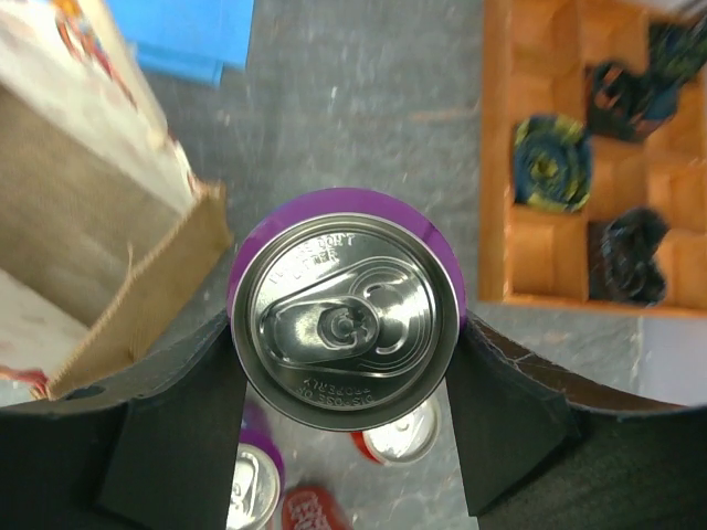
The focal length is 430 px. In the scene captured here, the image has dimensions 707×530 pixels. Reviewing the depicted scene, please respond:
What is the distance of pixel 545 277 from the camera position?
45.2 cm

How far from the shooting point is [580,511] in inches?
2.53

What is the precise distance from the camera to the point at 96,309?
1.108ft

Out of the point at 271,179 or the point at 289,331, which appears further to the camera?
the point at 271,179

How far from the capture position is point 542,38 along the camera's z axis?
0.486m

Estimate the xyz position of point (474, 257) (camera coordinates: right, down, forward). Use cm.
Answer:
(12.3, -0.9, 43.7)

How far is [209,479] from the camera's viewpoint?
0.099m

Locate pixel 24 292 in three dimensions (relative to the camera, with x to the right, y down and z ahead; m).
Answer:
(-0.229, 0.018, 0.297)

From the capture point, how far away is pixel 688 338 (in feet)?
1.564

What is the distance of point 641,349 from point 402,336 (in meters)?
0.494

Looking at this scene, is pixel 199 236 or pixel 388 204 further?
pixel 199 236

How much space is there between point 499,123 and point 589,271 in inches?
6.62

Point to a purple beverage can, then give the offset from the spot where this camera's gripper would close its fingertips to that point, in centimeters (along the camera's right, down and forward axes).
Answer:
(345, 309), offset (0.0, -0.5, -3.3)

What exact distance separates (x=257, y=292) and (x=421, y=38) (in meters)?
0.426

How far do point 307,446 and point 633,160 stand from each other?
1.470 feet

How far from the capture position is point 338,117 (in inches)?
16.30

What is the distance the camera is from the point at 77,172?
346 mm
